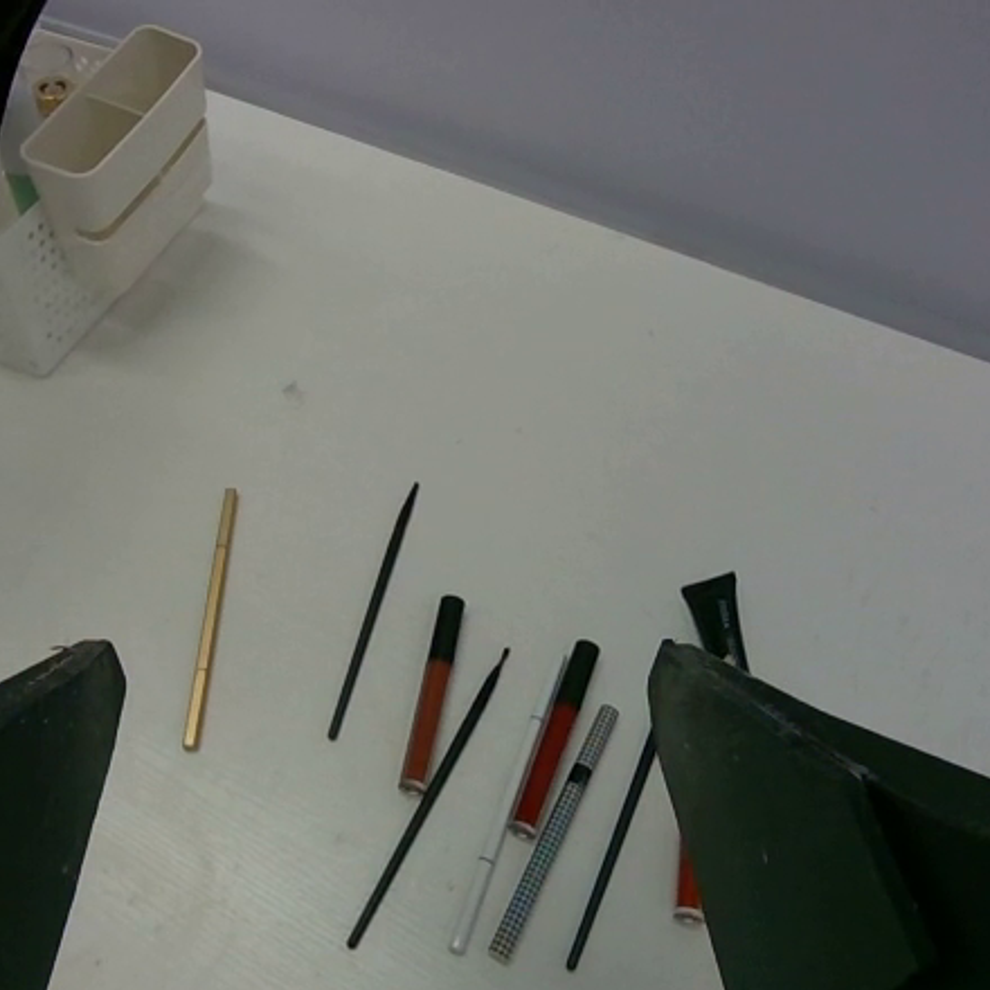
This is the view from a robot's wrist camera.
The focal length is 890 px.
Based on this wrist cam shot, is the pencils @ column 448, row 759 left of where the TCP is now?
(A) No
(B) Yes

A

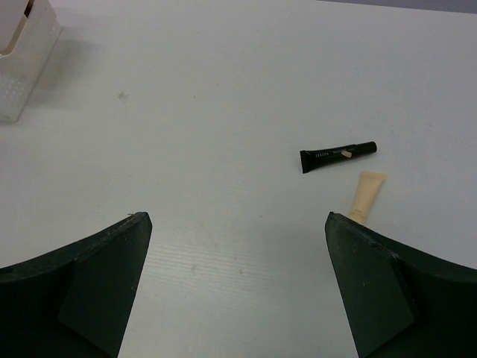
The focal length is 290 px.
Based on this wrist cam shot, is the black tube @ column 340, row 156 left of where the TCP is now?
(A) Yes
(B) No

B

